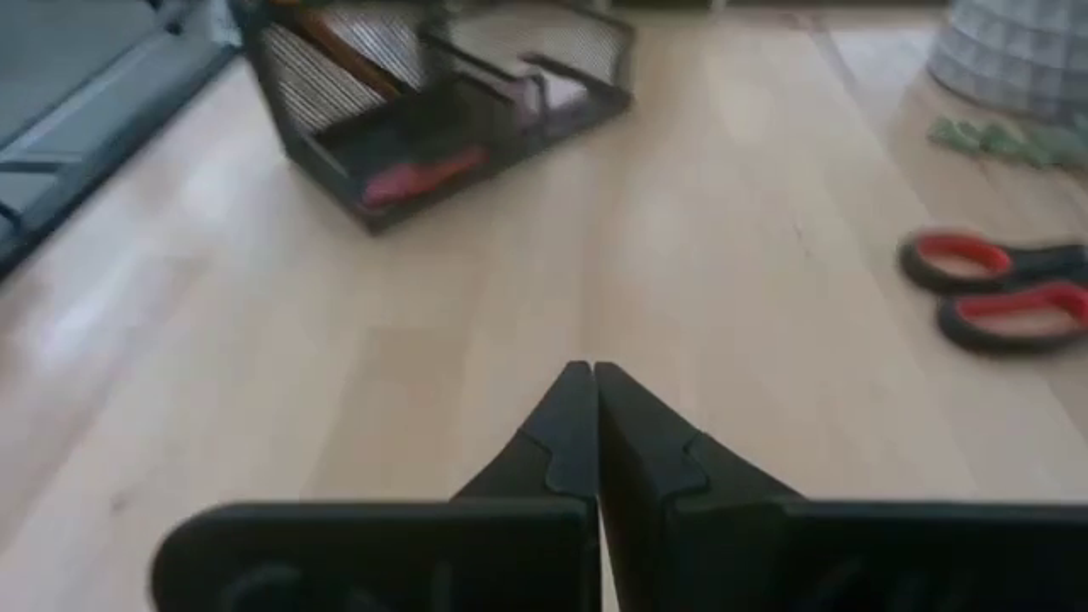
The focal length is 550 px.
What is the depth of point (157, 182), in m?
0.33
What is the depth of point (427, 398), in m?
0.22
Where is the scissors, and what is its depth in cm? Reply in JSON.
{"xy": [1022, 283], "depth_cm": 25.2}
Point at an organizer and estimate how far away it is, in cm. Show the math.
Position in the image: (420, 92)
Endpoints: (273, 115), (608, 119)
Size in the image = sqrt((608 - 273)^2 + (119 - 115)^2) = 335 px
Real size ≈ 20.5 cm
Distance from the camera = focal length * real size / size in the image = 550 * 20.5 / 335 = 33.7 cm
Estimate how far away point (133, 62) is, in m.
2.46
